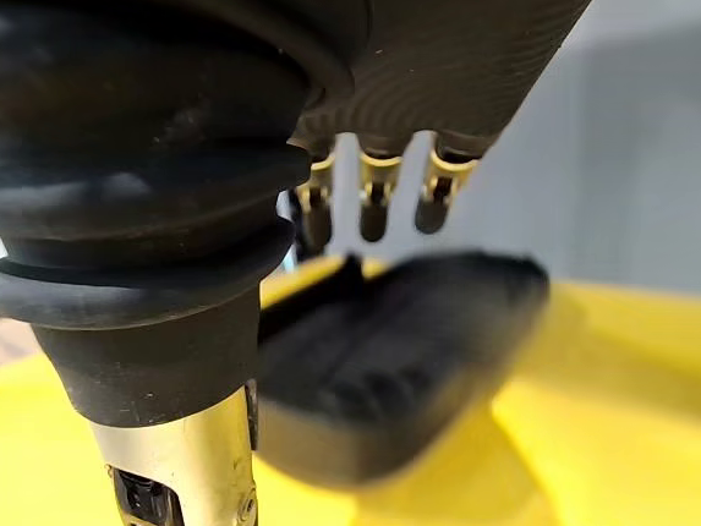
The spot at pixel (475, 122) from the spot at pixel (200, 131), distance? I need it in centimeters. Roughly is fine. ~6 centimeters
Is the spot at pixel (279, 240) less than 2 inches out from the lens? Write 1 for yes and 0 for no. 0
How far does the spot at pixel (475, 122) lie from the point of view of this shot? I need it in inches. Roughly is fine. ~3 inches
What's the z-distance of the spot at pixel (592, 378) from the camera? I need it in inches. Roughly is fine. ~9 inches
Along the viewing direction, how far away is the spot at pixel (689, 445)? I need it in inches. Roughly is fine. ~7 inches
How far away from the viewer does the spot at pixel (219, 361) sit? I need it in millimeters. ~63 millimeters
